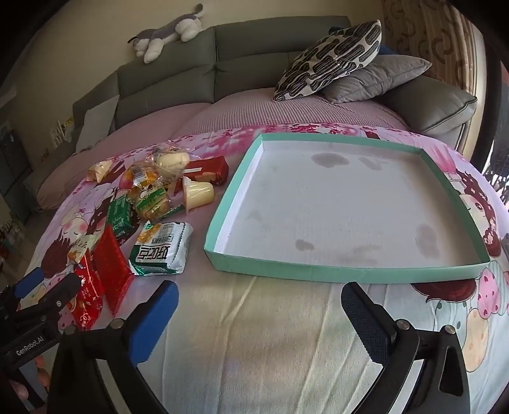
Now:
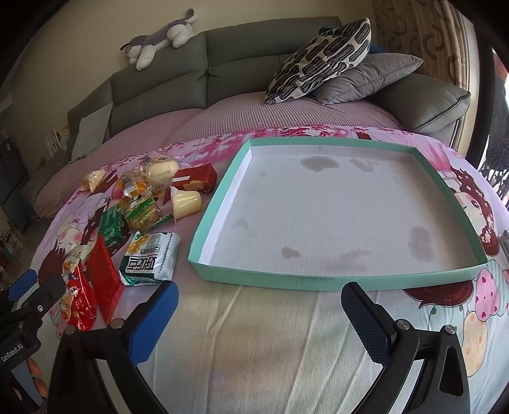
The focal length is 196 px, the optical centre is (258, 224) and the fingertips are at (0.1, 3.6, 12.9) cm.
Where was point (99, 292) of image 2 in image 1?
[107, 281]
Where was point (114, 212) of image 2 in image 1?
[123, 202]
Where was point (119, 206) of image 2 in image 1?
[128, 196]
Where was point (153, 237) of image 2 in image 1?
[165, 226]
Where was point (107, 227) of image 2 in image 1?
[115, 216]
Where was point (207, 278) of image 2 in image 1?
[221, 268]
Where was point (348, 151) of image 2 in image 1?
[357, 149]
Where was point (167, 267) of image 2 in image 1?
[180, 257]
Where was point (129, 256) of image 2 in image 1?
[140, 245]
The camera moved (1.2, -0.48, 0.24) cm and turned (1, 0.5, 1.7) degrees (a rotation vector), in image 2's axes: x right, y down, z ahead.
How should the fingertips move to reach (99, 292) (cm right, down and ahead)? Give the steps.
In image 1: (107, 281)
Lens distortion: too large to triangulate
Depth ≈ 15.8 cm
Right of the camera ≈ -17.9 cm
Down from the camera ≈ 7.6 cm
From the fingertips = (right, down, depth) - fingertips = (-17.9, 7.6, 15.8) - (0.1, 3.6, 12.9) = (-18.0, 4.0, 2.9) cm
Would closing now pinch that exact spot? no
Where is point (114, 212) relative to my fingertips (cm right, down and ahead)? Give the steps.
In image 1: (123, 202)
Lens distortion: too large to triangulate
Depth ≈ 23.6 cm
Right of the camera ≈ -21.6 cm
Down from the camera ≈ -1.9 cm
From the fingertips = (right, down, depth) - fingertips = (-21.6, -1.9, 23.6) - (0.1, 3.6, 12.9) = (-21.7, -5.5, 10.7) cm
Would closing now pinch that exact spot? no
